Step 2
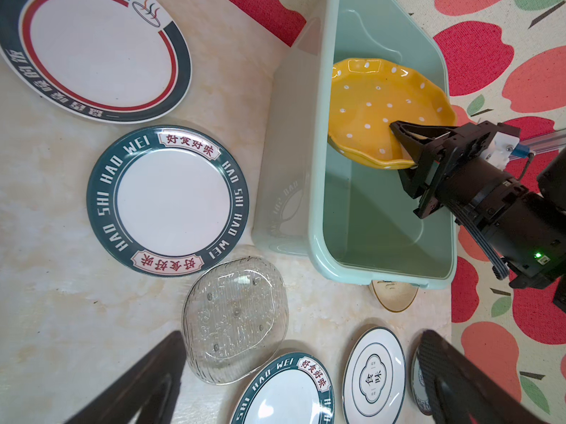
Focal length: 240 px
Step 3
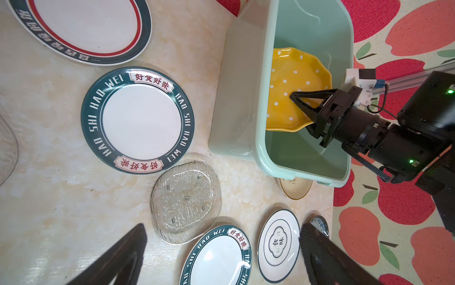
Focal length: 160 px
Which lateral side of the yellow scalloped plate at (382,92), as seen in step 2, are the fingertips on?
Left.
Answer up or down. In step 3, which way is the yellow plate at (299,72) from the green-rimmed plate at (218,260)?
Up.
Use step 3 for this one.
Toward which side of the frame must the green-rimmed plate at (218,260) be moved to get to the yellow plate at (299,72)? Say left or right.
Right.
